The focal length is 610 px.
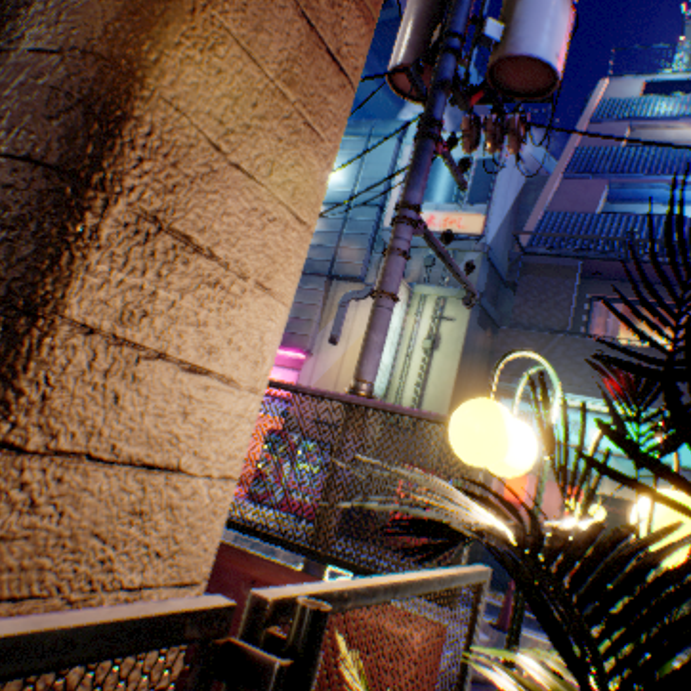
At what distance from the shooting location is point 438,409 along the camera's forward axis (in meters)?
16.9

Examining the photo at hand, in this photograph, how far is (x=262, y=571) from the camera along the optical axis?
408cm

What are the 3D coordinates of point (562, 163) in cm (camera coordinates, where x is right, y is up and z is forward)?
(613, 520, 1652)

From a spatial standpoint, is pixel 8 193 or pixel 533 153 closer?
pixel 8 193

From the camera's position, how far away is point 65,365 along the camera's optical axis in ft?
6.24

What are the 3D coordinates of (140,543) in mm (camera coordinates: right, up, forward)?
(-718, -683, 2283)

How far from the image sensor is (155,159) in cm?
204

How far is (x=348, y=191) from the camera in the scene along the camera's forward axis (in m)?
19.8

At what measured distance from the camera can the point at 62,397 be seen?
1.91 metres

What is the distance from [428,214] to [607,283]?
20.3ft

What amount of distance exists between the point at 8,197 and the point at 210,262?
0.72 metres

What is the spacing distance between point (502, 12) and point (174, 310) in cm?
588

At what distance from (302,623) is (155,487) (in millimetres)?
979

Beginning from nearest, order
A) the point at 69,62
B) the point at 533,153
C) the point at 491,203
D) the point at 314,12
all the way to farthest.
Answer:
the point at 69,62
the point at 314,12
the point at 491,203
the point at 533,153

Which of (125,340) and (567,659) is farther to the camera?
(125,340)

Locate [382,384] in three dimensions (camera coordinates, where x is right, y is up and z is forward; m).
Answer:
(1.07, -1.01, 17.15)

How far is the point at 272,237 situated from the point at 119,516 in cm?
122

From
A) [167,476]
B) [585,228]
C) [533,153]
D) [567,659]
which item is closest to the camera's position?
[567,659]

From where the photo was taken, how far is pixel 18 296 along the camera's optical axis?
1.78 m

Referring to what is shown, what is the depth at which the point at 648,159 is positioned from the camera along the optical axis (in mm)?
15685

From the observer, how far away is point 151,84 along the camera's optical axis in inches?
78.0

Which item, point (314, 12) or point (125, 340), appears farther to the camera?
point (314, 12)

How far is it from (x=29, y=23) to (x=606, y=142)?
18157 millimetres
